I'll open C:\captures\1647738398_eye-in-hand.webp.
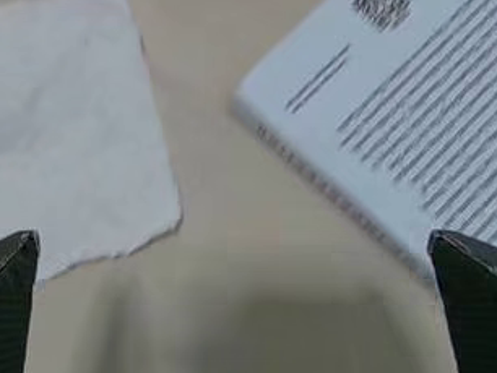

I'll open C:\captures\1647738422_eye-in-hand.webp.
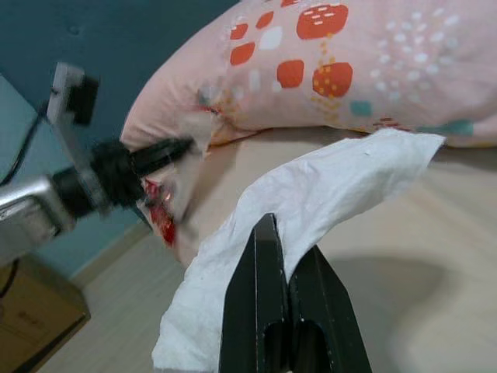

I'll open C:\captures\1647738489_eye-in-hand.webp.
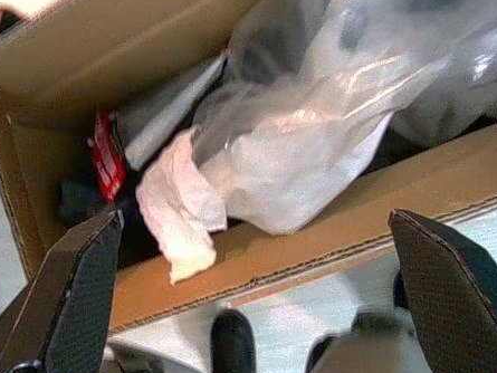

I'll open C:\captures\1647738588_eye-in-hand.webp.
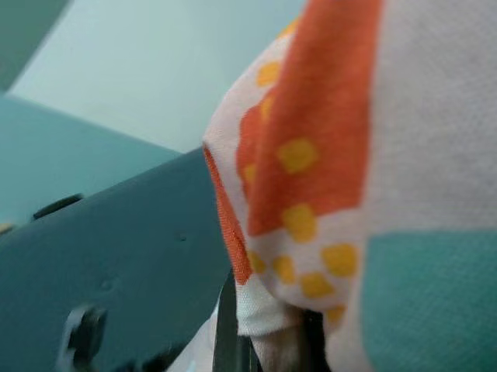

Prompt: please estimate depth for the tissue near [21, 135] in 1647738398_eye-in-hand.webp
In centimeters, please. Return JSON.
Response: {"estimate_cm": 22.0}

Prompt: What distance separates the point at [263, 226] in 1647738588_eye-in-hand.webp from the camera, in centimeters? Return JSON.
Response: {"estimate_cm": 5.5}

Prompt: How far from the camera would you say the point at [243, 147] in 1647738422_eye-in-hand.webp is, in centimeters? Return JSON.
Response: {"estimate_cm": 43.3}

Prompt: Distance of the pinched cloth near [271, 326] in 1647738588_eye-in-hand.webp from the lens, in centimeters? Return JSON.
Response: {"estimate_cm": 6.3}

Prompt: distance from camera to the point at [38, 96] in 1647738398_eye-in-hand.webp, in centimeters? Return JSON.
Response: {"estimate_cm": 22.6}

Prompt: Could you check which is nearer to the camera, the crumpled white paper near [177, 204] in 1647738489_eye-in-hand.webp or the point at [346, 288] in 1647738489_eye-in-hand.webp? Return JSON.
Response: {"estimate": "crumpled white paper near [177, 204] in 1647738489_eye-in-hand.webp"}

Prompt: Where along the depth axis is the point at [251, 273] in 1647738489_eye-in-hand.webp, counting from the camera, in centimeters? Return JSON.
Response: {"estimate_cm": 29.2}

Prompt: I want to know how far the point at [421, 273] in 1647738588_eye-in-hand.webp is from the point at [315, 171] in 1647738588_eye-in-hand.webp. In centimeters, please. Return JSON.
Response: {"estimate_cm": 2.0}

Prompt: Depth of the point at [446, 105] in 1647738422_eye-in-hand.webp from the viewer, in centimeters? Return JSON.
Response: {"estimate_cm": 22.5}

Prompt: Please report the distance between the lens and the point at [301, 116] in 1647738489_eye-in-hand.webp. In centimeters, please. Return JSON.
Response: {"estimate_cm": 26.2}

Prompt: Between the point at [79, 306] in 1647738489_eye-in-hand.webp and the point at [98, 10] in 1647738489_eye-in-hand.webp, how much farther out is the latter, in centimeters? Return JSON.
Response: {"estimate_cm": 24.1}

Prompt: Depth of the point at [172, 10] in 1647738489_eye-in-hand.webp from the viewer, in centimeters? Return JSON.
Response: {"estimate_cm": 35.3}

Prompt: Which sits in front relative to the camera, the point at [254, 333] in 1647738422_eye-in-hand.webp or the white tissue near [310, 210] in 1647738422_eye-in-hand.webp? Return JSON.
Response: {"estimate": "point at [254, 333] in 1647738422_eye-in-hand.webp"}

